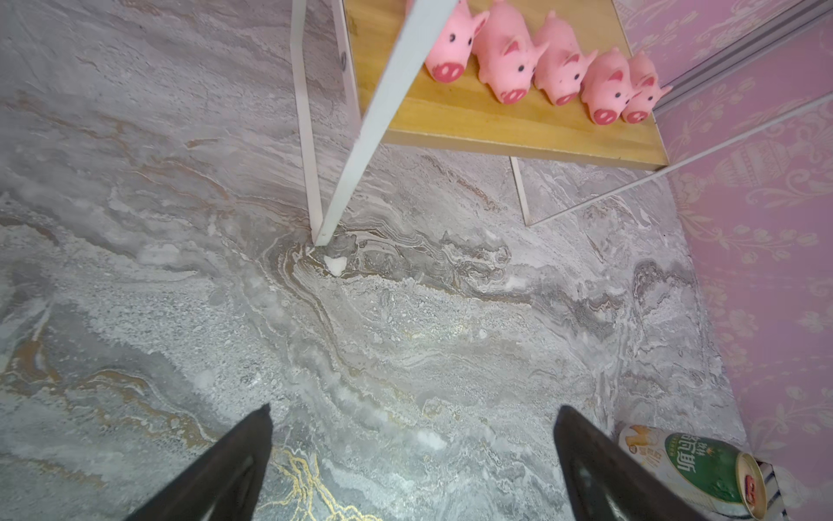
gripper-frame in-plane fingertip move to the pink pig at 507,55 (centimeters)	right 5.0, up 10.7
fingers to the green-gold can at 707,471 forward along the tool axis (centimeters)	11.2
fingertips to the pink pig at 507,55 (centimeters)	16.8
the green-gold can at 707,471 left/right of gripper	right
